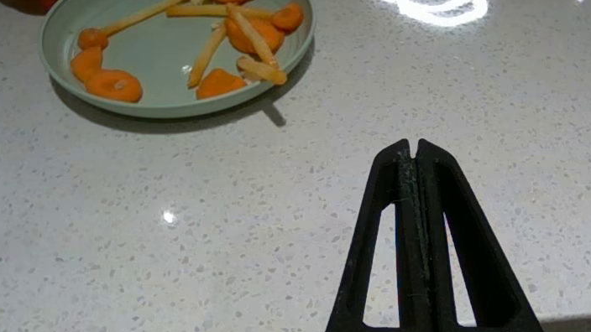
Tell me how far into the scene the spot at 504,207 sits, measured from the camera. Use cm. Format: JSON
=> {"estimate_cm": 32.3}
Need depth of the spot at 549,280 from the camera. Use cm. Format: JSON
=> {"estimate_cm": 28.7}
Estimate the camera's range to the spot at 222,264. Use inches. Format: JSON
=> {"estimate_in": 12.2}
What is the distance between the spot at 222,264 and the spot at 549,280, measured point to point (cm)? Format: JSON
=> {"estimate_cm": 18.1}
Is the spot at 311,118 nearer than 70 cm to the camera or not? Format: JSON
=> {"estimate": true}
